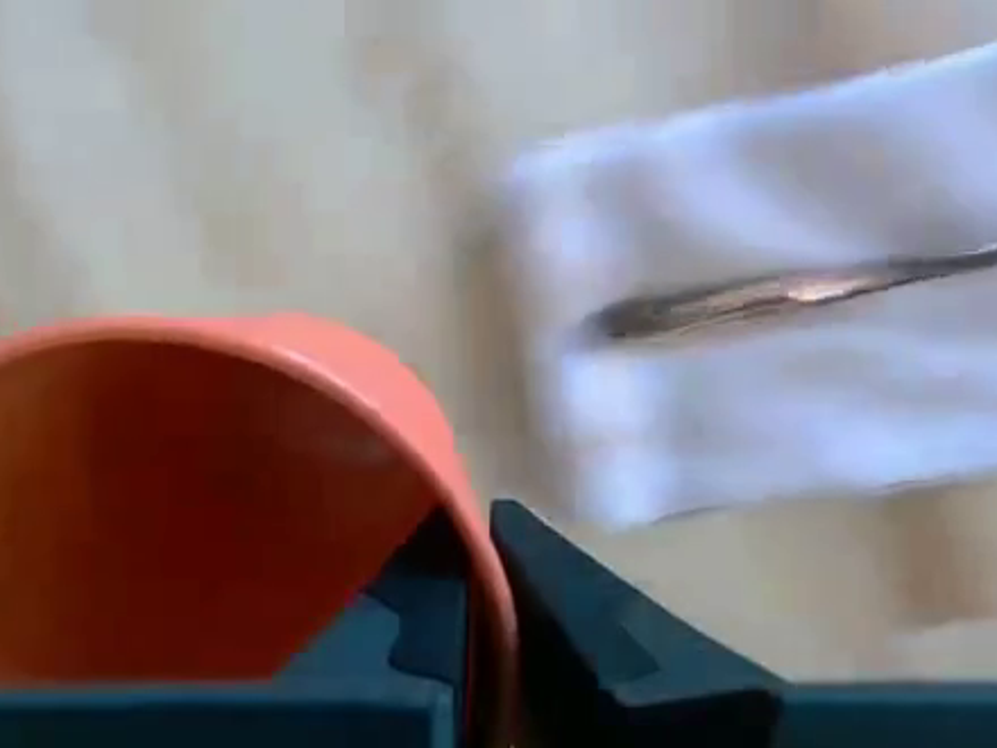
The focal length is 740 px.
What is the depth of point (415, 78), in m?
0.223
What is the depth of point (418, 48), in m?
0.221
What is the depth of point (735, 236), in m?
0.218
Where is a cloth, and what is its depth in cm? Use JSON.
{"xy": [939, 381], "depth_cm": 21.8}
